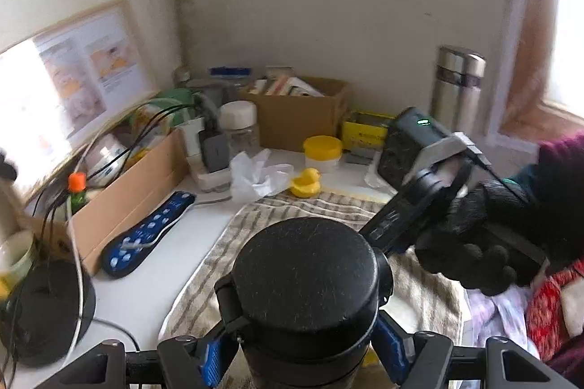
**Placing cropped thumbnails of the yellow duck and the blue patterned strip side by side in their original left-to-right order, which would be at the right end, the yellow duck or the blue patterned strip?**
the yellow duck

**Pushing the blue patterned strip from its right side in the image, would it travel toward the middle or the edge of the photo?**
the edge

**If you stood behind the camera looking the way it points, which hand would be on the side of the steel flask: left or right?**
right

